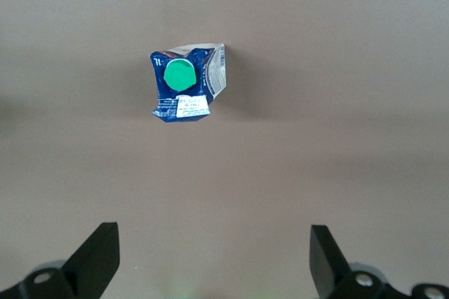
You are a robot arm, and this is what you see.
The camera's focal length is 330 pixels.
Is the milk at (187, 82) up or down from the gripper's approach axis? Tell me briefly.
Move up.
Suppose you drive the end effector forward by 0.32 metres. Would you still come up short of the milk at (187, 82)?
no
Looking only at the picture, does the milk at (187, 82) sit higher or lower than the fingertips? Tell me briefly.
In the picture, the milk at (187, 82) appears higher than the fingertips.
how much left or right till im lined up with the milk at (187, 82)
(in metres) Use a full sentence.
With respect to the gripper tips, the lateral displacement of the milk at (187, 82) is 0.042 metres left.
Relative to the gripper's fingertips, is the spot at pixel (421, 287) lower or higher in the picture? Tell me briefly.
In the picture, the spot at pixel (421, 287) appears lower than the gripper's fingertips.
